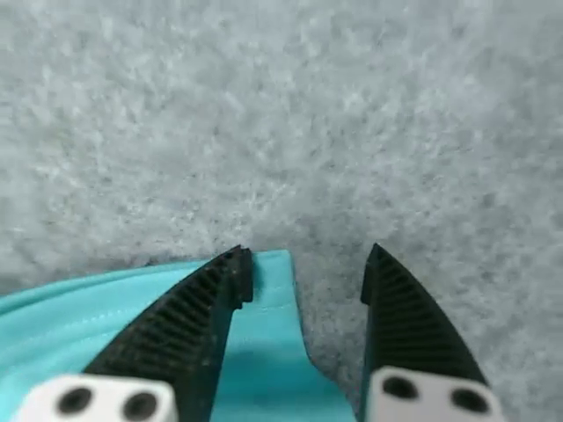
the teal shirt at <265, 352> distance from lens (cm)	13.0
shallower of the surface at <40, 18> and the surface at <391, 400>	surface at <391, 400>
direct distance the teal shirt at <265, 352>–the surface at <391, 400> (cm)	6.3
the surface at <40, 18> / the surface at <248, 175> distance (cm)	7.1
3D distance between the surface at <241, 388> and the surface at <297, 184> (cm)	6.7
the surface at <297, 184> distance to camera (cm)	12.0
